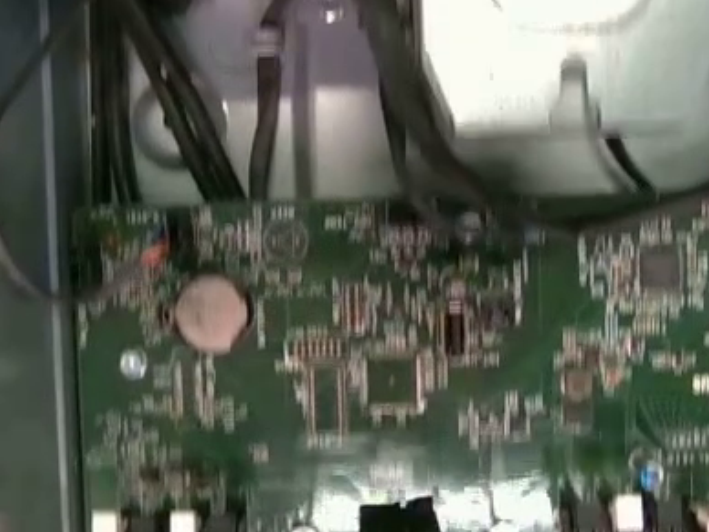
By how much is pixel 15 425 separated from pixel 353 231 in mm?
98

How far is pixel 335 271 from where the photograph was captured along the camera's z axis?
20.1 centimetres

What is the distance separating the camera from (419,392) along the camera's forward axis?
203 millimetres

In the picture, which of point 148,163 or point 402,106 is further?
point 148,163

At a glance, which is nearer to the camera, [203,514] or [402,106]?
[402,106]

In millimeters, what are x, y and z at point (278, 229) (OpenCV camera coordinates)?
(-21, -10, 201)

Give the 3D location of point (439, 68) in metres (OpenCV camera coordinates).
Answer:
(0.014, -0.032, 0.115)

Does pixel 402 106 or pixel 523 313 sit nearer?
pixel 402 106

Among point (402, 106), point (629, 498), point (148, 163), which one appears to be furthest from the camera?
point (148, 163)

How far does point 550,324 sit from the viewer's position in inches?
7.88

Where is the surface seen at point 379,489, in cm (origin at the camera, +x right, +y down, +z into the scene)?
(0.7, 6.2, 20.6)

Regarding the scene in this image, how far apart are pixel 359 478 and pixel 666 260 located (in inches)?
4.09

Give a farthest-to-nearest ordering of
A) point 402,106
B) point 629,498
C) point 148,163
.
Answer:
point 148,163 → point 629,498 → point 402,106

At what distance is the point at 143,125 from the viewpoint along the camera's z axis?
216 mm

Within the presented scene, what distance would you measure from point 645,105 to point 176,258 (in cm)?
13.2

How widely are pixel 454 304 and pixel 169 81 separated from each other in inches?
4.03

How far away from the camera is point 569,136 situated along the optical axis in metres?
0.118

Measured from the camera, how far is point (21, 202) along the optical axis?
0.180 meters

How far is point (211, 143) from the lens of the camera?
0.687ft

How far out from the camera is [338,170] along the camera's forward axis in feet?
0.700

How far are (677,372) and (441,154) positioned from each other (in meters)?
0.108

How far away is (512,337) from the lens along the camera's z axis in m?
0.201

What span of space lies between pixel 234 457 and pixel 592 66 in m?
0.145
